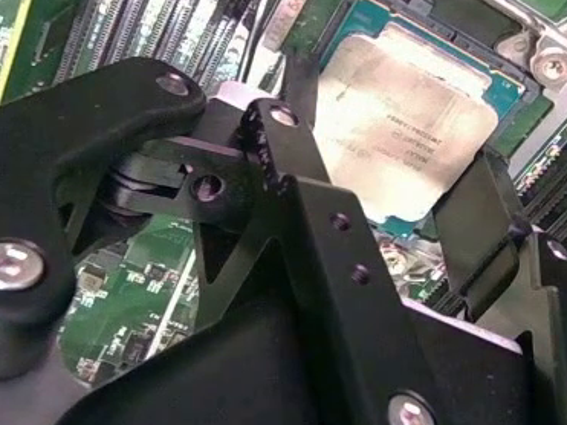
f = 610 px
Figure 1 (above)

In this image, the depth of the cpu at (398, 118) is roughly 14.4 cm.
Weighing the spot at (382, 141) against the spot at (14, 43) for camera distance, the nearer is the spot at (14, 43).
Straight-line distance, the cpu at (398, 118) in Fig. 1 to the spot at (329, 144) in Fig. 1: 1.8 cm.
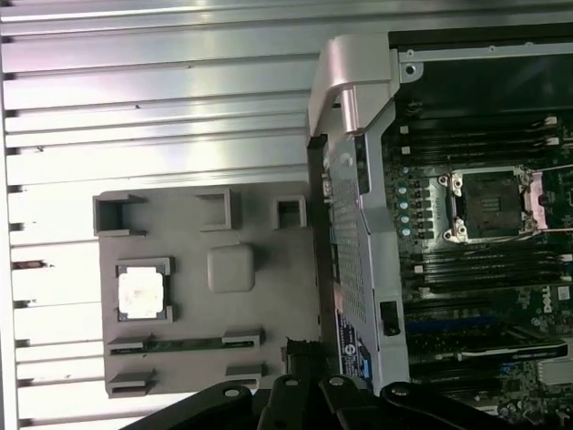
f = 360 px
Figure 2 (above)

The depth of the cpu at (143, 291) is 34.8 cm.
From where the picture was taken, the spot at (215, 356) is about 36.1 cm away.
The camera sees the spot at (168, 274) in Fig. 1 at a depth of 19.3 cm.
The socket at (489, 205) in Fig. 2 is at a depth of 36.3 cm.
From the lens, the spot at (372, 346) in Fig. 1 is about 7.1 cm away.
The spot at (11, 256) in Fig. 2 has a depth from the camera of 36.7 cm.
